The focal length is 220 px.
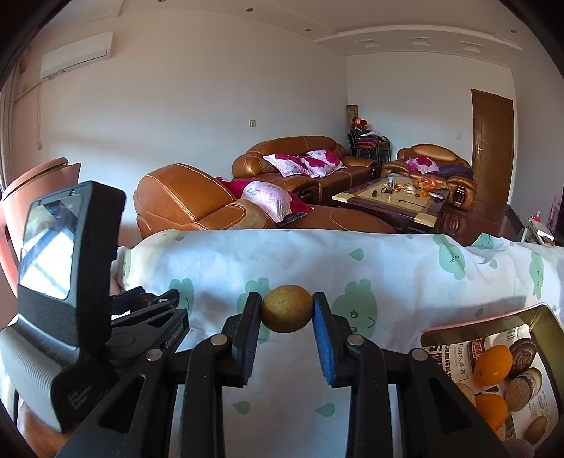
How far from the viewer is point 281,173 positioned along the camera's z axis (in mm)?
2175

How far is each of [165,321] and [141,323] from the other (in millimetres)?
21

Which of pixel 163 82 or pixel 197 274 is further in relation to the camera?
pixel 163 82

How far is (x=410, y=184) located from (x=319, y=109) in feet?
7.700

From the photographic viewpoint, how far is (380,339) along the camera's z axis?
167mm

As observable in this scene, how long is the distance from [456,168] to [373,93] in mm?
2245

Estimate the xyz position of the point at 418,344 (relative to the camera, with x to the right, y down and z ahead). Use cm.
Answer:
(9.3, 7.0, 11.6)

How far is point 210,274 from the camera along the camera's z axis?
0.219m

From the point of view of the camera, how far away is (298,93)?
9.265ft

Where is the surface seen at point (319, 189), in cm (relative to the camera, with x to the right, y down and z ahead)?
(36.2, -55.6, 217.6)

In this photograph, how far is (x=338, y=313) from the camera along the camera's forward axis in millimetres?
188

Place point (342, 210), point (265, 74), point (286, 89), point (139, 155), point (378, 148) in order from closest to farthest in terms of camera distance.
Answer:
point (342, 210), point (139, 155), point (265, 74), point (286, 89), point (378, 148)

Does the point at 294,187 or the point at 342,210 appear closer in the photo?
the point at 342,210

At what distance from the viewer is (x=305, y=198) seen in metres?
2.071

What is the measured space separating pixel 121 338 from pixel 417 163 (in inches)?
144.88

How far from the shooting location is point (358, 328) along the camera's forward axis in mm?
181

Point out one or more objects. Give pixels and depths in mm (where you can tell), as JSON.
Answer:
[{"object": "small round greenish-brown fruit", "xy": [286, 308], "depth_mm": 108}, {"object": "orange citrus fruit", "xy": [494, 365]}]

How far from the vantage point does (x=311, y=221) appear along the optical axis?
52.91 inches
